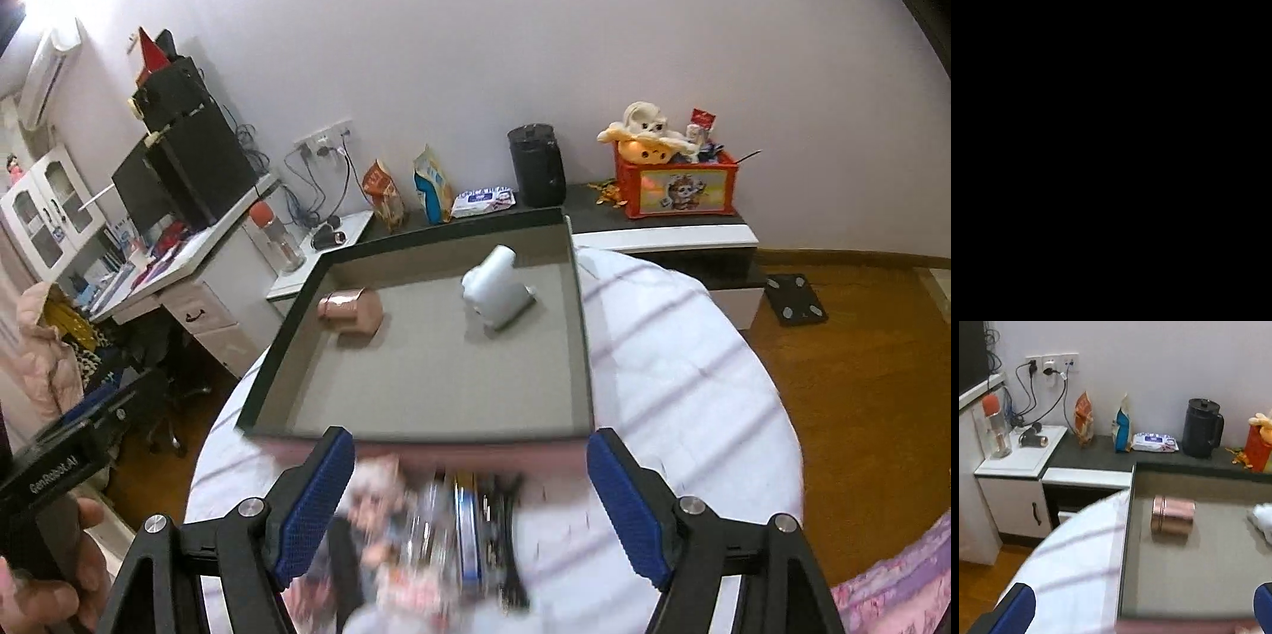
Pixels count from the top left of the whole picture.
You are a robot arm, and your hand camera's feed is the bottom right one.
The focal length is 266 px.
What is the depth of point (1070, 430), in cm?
119.3
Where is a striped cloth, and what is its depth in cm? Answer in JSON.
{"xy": [1071, 570], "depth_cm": 30.1}
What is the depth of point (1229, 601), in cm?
27.8
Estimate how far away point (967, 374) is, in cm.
77.8
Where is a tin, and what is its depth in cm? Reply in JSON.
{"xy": [1173, 516], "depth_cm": 32.6}
